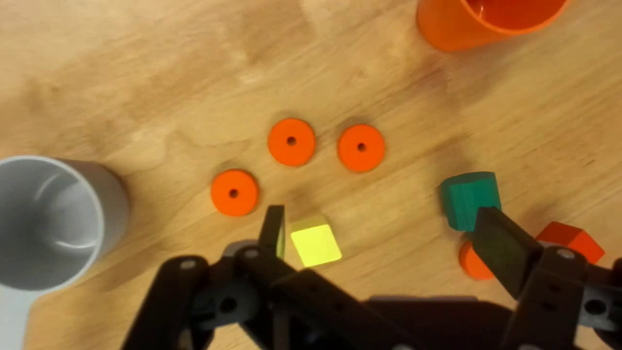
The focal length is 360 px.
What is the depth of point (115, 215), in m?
0.24
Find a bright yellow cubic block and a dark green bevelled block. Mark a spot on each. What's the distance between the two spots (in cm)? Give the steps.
Bright yellow cubic block: pixel (316, 246), depth: about 26.0 cm
Dark green bevelled block: pixel (469, 190), depth: about 26.3 cm
Difference in the image plane: about 12.0 cm
Depth difference = 26.3 - 26.0 = 0.3 cm
Total distance = sqrt(difference in the image plane^2 + depth difference^2) = sqrt(12.0^2 + 0.3^2) = 12.0 cm
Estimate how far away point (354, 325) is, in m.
0.08
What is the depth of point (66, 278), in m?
0.23
